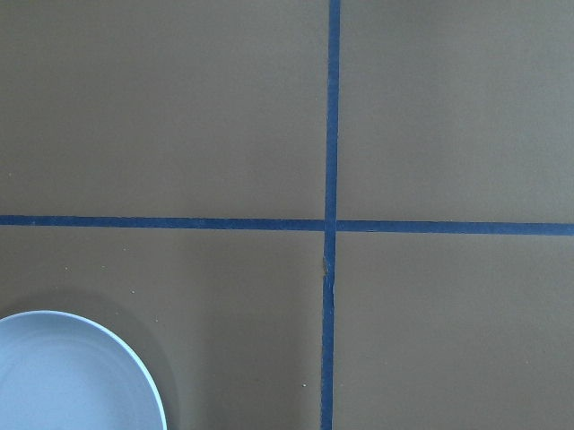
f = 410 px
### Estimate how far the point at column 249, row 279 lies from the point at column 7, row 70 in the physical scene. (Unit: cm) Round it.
about 33 cm

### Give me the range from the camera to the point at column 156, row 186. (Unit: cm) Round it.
about 40 cm

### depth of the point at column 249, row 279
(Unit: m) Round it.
about 0.38 m

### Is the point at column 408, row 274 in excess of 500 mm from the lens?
no

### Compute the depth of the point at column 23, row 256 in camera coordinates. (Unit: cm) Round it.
about 41 cm

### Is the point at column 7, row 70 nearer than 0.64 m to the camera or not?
yes

